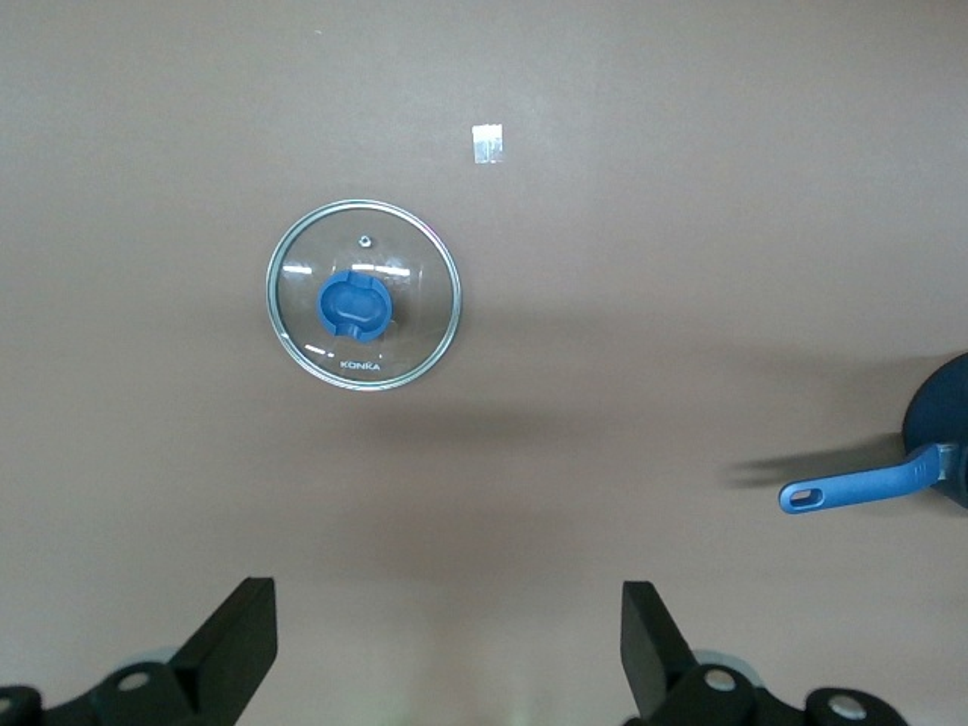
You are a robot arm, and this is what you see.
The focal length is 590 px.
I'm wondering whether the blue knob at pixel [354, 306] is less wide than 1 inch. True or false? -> false
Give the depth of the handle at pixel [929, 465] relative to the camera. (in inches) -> 20.2 inches
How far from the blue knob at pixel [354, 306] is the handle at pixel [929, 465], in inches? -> 20.3 inches
